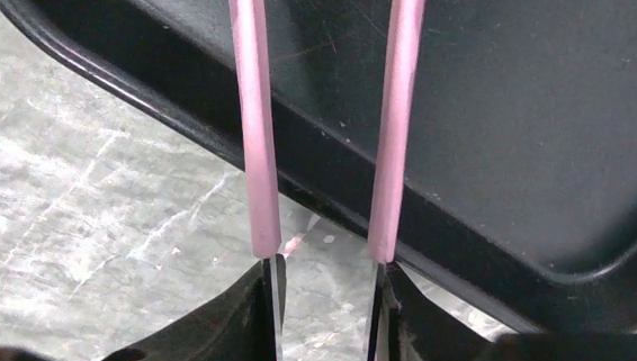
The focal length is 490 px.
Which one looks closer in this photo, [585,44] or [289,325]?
[585,44]

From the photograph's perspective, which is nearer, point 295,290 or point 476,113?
point 476,113

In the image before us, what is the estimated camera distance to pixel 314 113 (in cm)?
14.8

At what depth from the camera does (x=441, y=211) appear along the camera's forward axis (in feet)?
0.538

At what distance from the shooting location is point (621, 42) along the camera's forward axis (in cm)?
14.2

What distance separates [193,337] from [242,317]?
0.59 inches

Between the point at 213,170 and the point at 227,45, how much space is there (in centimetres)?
3.9

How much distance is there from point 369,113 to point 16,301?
5.47 inches

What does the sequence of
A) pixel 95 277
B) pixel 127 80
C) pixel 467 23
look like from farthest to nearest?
pixel 95 277 > pixel 467 23 > pixel 127 80

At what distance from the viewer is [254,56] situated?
0.351 feet

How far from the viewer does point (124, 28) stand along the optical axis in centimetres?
12.6

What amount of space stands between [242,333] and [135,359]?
27 millimetres

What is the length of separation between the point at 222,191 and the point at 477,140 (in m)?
0.083

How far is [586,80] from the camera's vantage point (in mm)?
147

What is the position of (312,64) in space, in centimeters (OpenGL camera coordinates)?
(-0.2, 3.3, -14.1)

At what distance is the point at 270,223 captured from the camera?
0.391 feet

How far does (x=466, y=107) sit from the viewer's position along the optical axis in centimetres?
14.9

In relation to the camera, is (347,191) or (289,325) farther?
(289,325)

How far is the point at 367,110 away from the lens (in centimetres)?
14.8

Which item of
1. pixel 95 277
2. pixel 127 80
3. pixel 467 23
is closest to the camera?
pixel 127 80

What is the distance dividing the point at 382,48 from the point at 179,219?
8.4 cm

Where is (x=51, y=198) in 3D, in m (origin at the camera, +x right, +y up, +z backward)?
(-0.083, -0.006, -0.157)

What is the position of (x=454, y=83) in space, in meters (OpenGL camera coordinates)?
(0.041, 0.029, -0.145)
